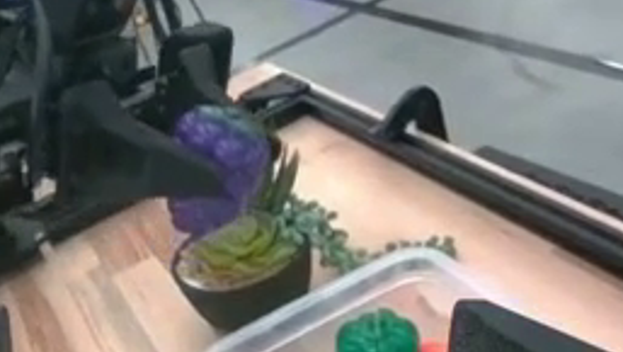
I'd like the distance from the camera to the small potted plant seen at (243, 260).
about 0.528 meters
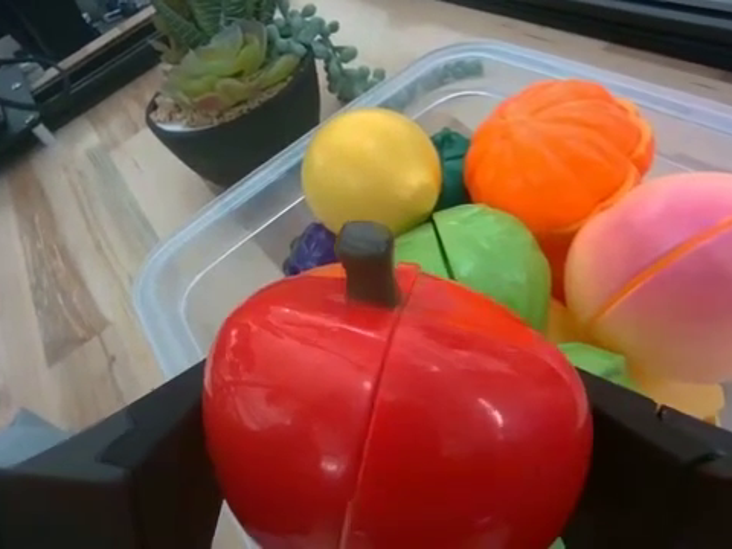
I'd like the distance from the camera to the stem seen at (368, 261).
about 0.065 meters
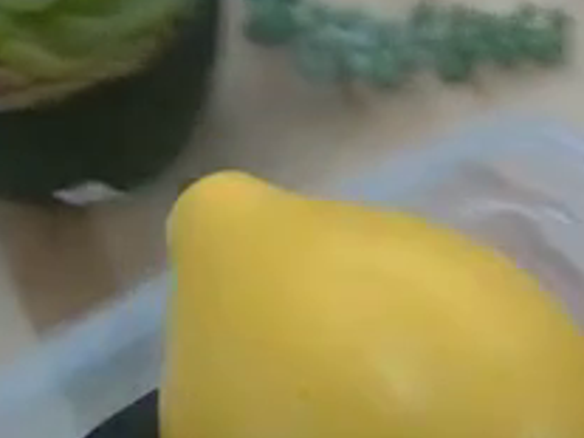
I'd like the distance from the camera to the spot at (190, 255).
about 0.091 meters
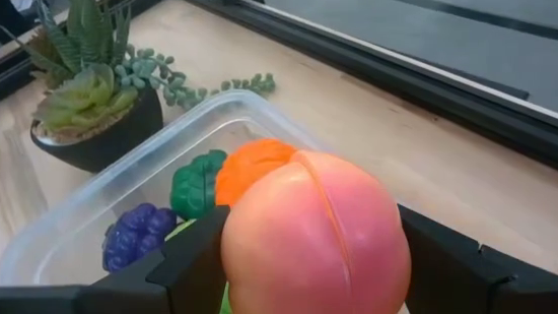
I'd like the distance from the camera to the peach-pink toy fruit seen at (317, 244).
about 0.071 meters
